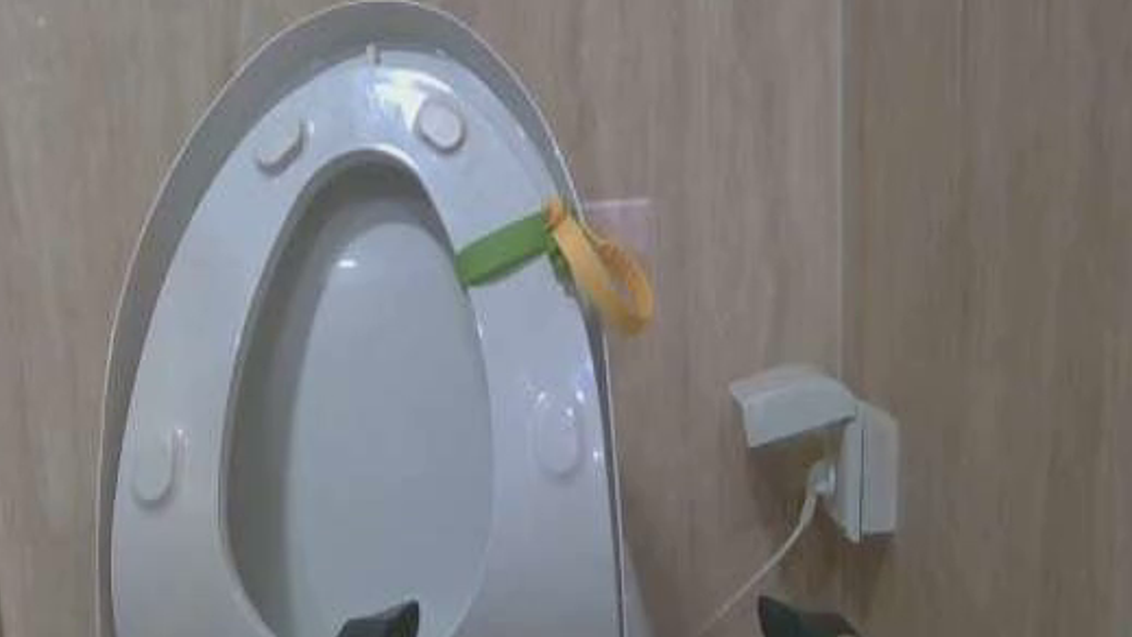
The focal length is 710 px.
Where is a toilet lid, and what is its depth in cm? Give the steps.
Position in the image: (347, 433)
Edge pixels: (105, 409), (602, 363)
Apparent size = √((602 − 105)² + (409 − 363)²) = 499 px
Actual size ≈ 38.3 cm
Distance = focal length × actual size / apparent size = 710 × 38.3 / 499 = 54.5 cm
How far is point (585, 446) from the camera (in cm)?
50.2
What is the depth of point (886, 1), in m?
0.720
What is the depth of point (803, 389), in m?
0.723
